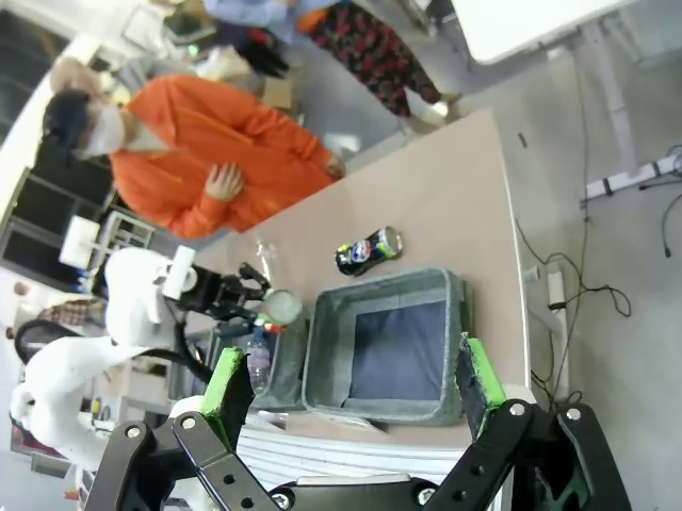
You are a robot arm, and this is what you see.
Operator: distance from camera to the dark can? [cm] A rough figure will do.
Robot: 75 cm
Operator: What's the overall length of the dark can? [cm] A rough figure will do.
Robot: 14 cm
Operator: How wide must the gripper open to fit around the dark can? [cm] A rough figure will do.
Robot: 5 cm
